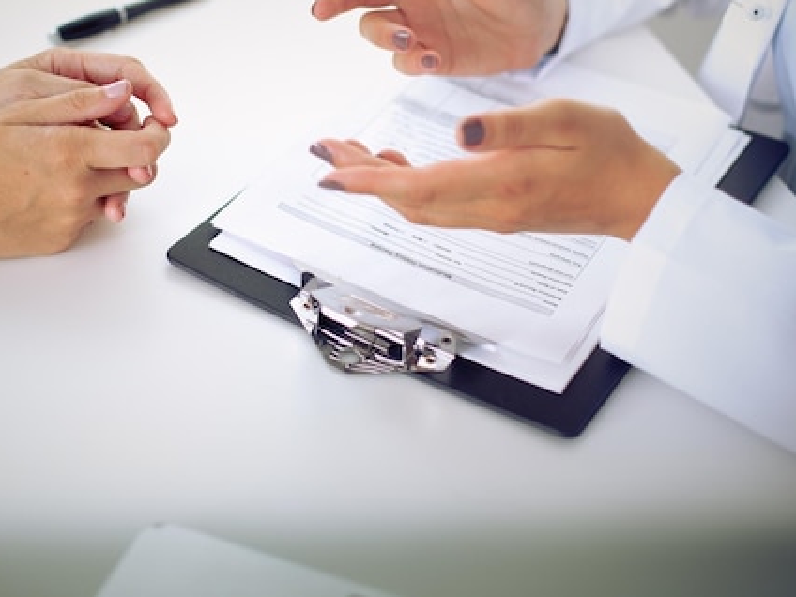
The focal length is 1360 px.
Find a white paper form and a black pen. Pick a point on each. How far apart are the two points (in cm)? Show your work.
White paper form: pixel (460, 263), depth ≈ 70.2 cm
Black pen: pixel (126, 12), depth ≈ 90.1 cm
Offset in the image plane ≈ 25.8 cm
Depth offset = 90.1 − 70.2 = 19.9 cm
Distance = √(offset in the image plane² + depth offset²) = √(25.8² + 19.9²) = 32.6 cm
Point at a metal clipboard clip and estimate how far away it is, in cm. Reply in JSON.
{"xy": [370, 333], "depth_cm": 65.3}
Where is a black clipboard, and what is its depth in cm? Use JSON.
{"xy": [472, 372], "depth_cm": 65.2}
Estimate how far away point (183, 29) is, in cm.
90.3
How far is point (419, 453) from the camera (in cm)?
62.8
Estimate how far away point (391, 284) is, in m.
0.685
